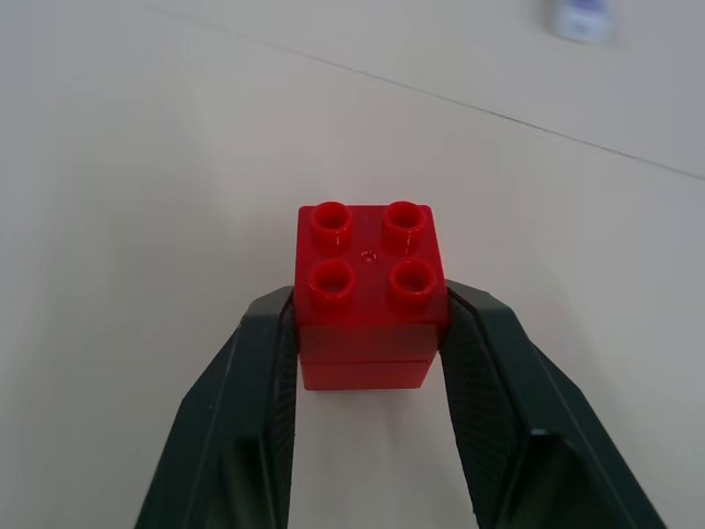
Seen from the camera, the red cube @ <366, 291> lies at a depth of 86 millimeters.
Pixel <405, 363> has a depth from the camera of 98 millimeters.
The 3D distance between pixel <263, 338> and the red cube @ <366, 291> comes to 25 millimeters.
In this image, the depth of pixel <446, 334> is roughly 86 millimeters.
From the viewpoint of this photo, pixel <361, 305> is 84 millimeters away.
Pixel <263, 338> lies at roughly 69 millimeters from the camera.
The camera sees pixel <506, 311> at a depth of 74 millimeters.
